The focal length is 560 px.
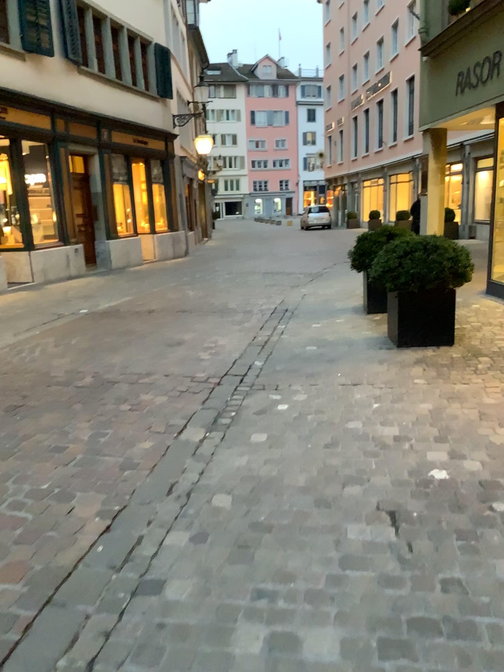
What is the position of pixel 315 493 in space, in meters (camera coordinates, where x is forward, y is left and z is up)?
(2.53, -0.29, -0.75)

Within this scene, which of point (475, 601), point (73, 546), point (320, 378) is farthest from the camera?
point (320, 378)

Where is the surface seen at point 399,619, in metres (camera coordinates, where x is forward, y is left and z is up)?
(1.73, -0.46, -0.91)

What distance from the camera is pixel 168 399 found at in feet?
12.7

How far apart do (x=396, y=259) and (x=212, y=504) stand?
3191 millimetres

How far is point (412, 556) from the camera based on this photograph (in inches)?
80.1

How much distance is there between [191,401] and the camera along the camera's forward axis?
383 cm

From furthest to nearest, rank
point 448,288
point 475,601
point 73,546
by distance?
point 448,288 → point 73,546 → point 475,601

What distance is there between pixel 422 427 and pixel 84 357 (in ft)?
9.75

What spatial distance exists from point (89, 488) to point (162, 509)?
1.41 feet

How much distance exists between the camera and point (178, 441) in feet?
10.5

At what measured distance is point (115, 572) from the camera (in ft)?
6.72

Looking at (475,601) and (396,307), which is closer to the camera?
(475,601)

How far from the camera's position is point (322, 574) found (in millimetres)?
1971

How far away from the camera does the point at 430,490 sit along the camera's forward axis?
8.18ft

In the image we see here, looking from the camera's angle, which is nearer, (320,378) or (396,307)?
(320,378)

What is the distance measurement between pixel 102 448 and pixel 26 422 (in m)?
0.68

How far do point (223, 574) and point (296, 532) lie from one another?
375 mm

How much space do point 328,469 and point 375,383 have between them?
140cm

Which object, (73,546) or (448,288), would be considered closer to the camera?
(73,546)

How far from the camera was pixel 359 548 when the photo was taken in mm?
2105

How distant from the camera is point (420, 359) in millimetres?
4547

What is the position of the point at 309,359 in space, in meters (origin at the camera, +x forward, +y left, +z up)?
(4.75, -0.50, -0.26)
